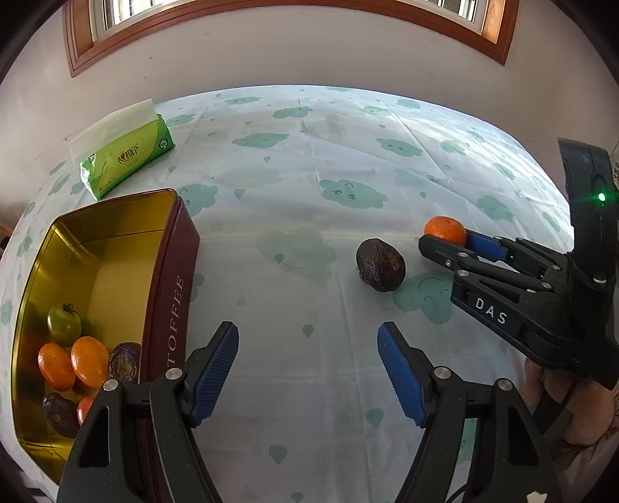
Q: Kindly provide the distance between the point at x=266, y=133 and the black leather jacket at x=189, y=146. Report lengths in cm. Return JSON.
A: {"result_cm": null}
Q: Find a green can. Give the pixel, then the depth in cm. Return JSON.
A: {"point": null, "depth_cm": null}
Q: Find the tin. Give the pixel, then the depth in cm. Return JSON.
A: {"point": [170, 294], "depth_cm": 12.8}
Q: The point at x=161, y=165 — depth? Report lengths in cm. Return JSON.
A: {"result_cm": 24.6}
Q: How far does the point at x=353, y=281 lie from the point of view of this shot? Report lengths in cm. Return JSON.
A: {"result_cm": 17.3}
